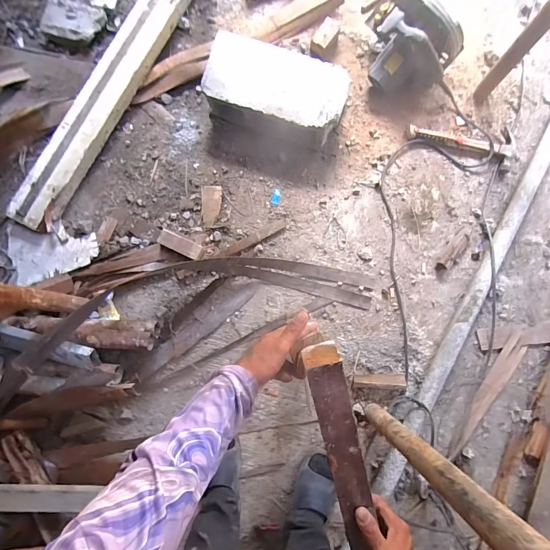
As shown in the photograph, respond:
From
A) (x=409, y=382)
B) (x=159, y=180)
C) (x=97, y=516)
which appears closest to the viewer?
(x=97, y=516)

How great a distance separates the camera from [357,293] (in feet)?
3.139

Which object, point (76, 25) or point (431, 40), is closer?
point (431, 40)

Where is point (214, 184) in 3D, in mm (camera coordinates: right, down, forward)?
(-181, -270, 1007)

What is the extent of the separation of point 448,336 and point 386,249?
0.940ft

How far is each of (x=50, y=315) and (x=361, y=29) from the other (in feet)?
4.139

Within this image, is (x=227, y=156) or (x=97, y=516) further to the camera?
(x=227, y=156)

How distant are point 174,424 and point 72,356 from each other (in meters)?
0.607

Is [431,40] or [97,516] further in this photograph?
[431,40]

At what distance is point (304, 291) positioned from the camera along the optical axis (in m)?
0.958

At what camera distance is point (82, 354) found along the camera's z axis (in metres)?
0.795

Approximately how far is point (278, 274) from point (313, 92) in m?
0.507

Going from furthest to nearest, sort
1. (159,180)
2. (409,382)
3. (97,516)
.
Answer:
(159,180)
(409,382)
(97,516)

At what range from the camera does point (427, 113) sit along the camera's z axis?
3.311ft

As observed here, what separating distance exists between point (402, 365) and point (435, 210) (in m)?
0.458

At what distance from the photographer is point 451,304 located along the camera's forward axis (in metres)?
0.948

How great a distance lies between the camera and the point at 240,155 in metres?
1.024

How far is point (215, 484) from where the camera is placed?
779 millimetres

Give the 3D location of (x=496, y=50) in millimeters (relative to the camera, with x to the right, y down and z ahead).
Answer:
(668, -677, 1013)

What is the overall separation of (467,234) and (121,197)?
1006mm

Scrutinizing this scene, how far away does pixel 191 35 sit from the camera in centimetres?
107.1

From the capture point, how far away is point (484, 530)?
15.05 inches

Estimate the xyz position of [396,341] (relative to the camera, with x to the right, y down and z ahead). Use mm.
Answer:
(331, 181, 919)
